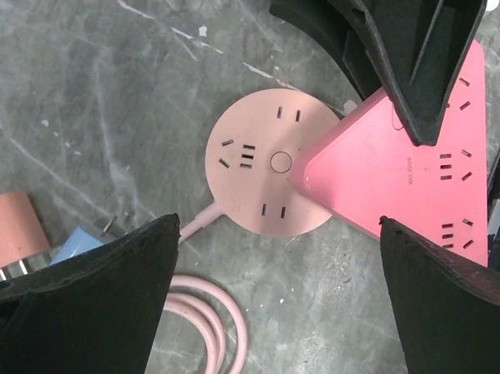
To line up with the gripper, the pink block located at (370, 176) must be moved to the left in this image.
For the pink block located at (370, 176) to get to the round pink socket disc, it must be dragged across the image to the left.
